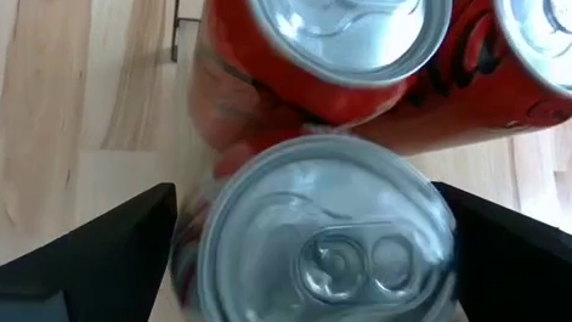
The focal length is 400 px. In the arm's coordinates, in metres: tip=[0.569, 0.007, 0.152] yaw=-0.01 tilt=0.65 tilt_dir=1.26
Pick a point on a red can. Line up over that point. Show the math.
Red can: at (318, 242)
Spot straight below the gripper: (308, 204)
Offset right in the picture: about -0.006 m (as if seen from straight overhead; perspective puts the point's pixel right of the landing spot)
Offset up in the picture: about -0.010 m
Picture right, in the arm's axes = (cos(yaw), sin(yaw)) = (cos(-0.01), sin(-0.01)) = (1.000, -0.010)
Picture up, in the arm's axes = (-sin(yaw), cos(yaw)) = (0.010, 1.000)
Move = offset right * picture right + offset up * picture up = -0.006 * (1.000, -0.010) + (-0.010) * (0.010, 1.000) = (-0.006, -0.010) m
Goal = tip + move = (0.569, 0.007) + (-0.006, -0.010) = (0.563, -0.003) m
Length of the move = sqrt((-0.006)^2 + (-0.010)^2) = 0.012 m
Lined up before moving (within 0.02 m)? 0.012 < 0.02, so yes
